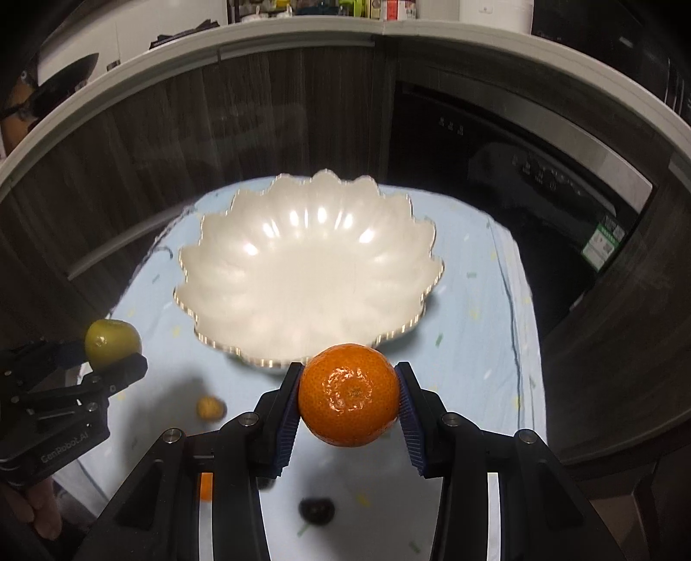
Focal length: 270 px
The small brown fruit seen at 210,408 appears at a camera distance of 21 cm.
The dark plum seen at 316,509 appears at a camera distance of 16 cm.
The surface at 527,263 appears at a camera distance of 42 cm.
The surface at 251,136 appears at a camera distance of 49 cm.
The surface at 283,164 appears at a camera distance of 58 cm.
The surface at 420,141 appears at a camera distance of 52 cm.
